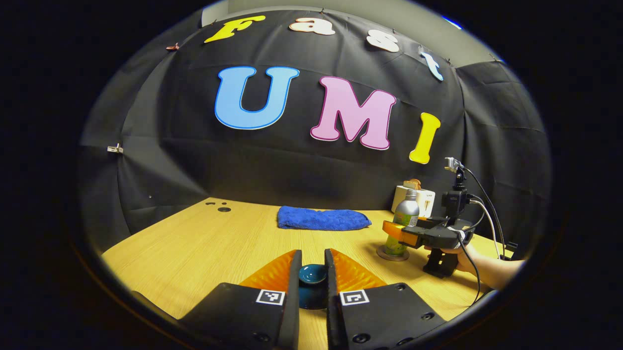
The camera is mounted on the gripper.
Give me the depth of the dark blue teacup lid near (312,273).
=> 10.1 cm
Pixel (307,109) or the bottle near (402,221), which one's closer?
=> the bottle near (402,221)
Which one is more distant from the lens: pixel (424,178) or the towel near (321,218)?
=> pixel (424,178)
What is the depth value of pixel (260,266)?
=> 26.5 cm
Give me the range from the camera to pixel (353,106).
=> 60.0 cm
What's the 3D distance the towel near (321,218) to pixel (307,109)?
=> 48.3 cm
